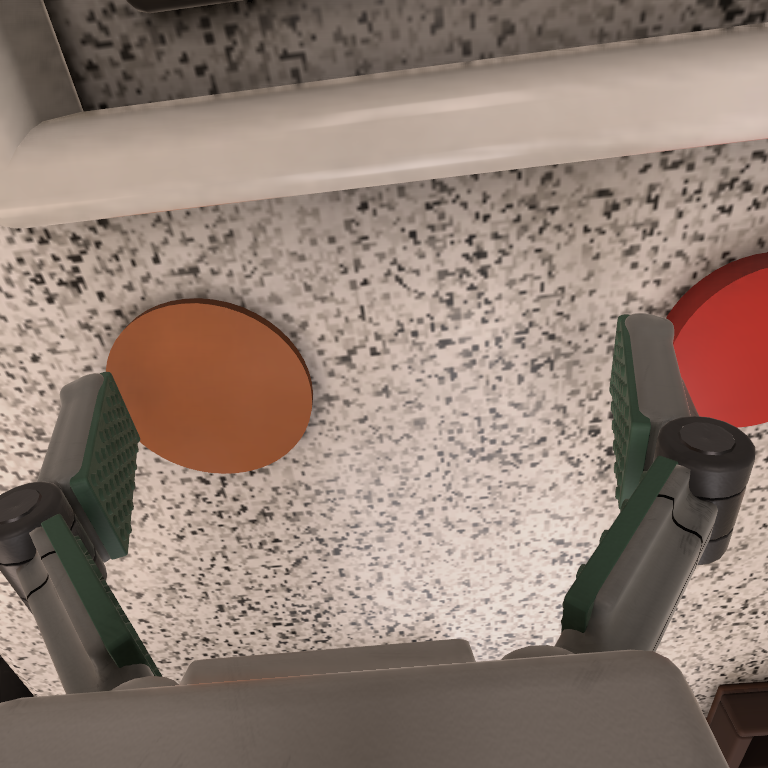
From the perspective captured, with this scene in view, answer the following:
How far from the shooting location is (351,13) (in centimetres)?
13.7

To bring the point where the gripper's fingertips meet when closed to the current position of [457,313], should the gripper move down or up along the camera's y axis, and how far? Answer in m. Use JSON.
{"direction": "up", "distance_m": 0.022}

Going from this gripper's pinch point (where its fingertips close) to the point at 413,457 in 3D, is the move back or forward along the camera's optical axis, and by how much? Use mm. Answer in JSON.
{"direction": "forward", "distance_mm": 54}

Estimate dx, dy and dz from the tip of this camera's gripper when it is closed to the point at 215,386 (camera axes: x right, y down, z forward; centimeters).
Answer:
(-5.2, 0.2, 3.1)

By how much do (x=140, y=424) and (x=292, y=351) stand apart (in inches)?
2.52

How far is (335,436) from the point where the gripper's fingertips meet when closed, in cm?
5.4

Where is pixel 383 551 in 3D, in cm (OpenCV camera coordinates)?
(0.0, 7.3, 24.0)

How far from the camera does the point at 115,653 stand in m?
0.081

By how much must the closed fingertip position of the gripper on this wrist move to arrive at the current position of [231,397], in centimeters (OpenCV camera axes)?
(-4.7, 0.6, 3.3)

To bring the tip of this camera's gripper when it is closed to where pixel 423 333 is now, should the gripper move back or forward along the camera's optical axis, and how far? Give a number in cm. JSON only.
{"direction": "forward", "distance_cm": 2.5}

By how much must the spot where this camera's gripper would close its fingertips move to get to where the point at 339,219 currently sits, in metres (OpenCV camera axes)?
(-0.008, -0.047, 0.005)

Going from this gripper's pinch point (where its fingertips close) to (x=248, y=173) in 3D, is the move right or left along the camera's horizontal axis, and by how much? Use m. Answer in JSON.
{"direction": "left", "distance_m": 0.024}

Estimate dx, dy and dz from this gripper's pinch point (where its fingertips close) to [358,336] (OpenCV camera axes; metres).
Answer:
(-0.003, -0.014, 0.026)

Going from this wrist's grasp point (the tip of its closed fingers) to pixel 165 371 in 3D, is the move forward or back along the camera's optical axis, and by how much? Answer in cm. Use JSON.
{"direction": "forward", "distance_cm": 2.8}

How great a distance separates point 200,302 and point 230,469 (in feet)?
0.223

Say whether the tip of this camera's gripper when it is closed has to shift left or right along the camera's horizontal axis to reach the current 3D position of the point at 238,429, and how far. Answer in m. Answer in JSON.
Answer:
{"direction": "left", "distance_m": 0.047}

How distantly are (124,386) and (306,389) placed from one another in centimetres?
6.2

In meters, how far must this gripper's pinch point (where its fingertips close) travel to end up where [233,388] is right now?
0.056

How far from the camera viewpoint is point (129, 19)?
0.137 metres

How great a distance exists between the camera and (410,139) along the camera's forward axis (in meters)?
0.117
